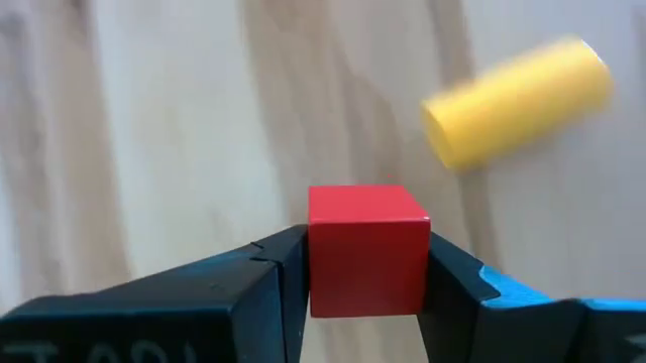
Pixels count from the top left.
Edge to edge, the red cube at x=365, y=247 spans 30 millimeters.
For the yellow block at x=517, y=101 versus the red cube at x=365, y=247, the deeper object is the yellow block.
